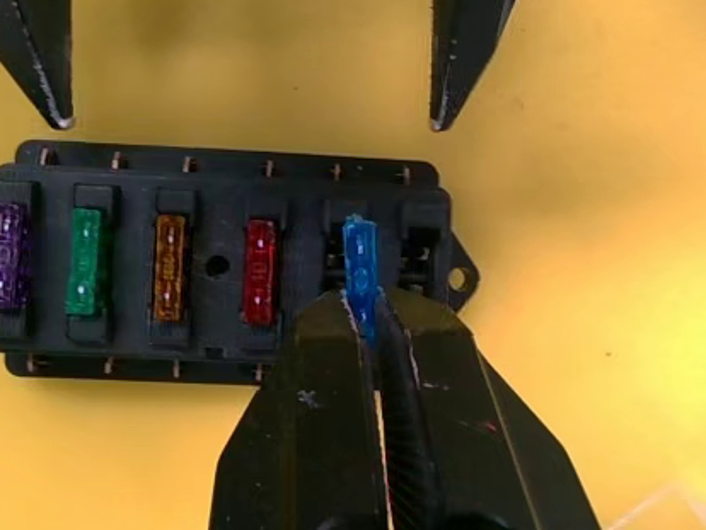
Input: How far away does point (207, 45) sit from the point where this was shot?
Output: approx. 15 centimetres
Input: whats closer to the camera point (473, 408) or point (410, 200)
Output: point (473, 408)
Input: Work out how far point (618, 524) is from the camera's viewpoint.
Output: approx. 16 centimetres
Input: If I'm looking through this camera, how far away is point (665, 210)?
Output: approx. 17 centimetres
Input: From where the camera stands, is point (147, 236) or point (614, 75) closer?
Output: point (147, 236)
